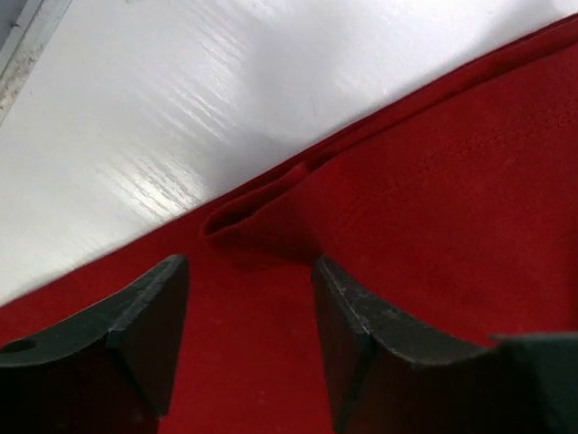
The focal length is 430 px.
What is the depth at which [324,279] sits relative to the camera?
122 mm

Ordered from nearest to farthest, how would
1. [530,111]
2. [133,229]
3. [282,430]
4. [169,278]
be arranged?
[169,278]
[530,111]
[133,229]
[282,430]

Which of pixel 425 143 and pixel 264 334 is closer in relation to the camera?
pixel 425 143

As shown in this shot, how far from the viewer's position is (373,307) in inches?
3.82

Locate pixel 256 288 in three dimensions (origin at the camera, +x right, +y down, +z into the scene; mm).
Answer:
(-14, 30, 179)

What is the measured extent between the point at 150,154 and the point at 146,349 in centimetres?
9.1

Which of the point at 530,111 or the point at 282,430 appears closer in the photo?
the point at 530,111

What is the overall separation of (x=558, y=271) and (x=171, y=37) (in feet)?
0.54

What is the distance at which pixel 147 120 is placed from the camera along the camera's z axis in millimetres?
163

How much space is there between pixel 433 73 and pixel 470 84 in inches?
0.56

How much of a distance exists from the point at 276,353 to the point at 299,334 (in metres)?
0.01

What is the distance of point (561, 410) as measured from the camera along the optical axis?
32 millimetres

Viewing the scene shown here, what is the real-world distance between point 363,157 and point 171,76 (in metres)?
0.08

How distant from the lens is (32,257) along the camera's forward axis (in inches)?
7.13

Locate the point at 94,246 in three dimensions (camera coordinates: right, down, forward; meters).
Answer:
(-0.083, 0.012, 0.180)

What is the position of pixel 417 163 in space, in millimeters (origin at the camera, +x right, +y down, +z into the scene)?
(46, -19, 156)

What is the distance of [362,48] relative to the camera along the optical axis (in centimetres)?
15.5

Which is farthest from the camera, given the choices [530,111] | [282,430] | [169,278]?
[282,430]

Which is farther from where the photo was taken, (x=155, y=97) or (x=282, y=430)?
(x=282, y=430)

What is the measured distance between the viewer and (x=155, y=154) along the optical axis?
0.548 ft

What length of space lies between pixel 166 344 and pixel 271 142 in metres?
0.09

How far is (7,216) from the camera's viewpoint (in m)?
0.17

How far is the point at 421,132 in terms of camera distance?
154 millimetres
